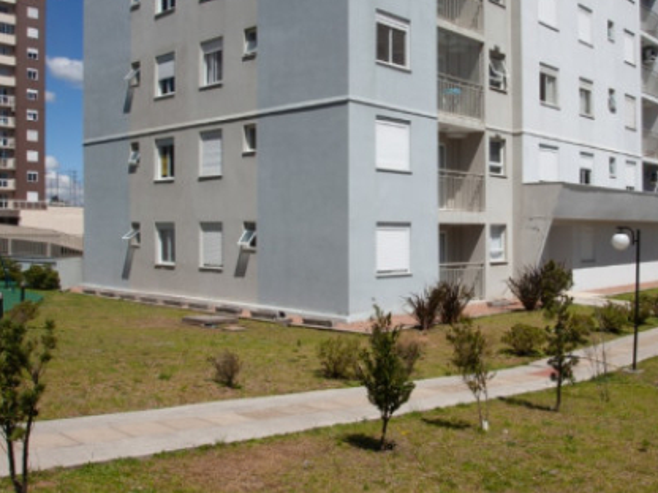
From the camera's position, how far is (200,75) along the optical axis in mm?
23053

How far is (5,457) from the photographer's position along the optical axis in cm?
771

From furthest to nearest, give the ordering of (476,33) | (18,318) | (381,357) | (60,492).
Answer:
(476,33)
(18,318)
(381,357)
(60,492)

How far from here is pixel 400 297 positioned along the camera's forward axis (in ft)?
64.1

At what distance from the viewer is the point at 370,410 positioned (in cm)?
1016

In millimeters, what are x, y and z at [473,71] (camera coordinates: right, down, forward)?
(4902, -5884, 23301)

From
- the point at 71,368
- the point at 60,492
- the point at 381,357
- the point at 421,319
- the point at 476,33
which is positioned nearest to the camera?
the point at 60,492

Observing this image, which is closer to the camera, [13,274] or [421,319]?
[421,319]

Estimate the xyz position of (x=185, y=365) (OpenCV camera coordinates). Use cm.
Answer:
(-247, 209, 1314)

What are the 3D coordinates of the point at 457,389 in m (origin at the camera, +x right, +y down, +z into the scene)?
(2.14, 2.32, 11.65)

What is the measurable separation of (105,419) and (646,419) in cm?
713

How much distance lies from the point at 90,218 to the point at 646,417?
2345cm

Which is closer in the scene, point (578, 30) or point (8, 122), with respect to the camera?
point (578, 30)

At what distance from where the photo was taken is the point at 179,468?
7494mm

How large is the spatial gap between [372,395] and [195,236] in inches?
638

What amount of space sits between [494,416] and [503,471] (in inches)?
99.0

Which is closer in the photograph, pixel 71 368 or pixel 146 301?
pixel 71 368

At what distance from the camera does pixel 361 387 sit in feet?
38.1

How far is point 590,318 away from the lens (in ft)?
58.4

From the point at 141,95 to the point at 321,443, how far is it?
1999 centimetres

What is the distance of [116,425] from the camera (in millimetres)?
9129

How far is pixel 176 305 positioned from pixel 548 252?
43.9 feet

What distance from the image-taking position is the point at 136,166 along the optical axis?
26.2 metres
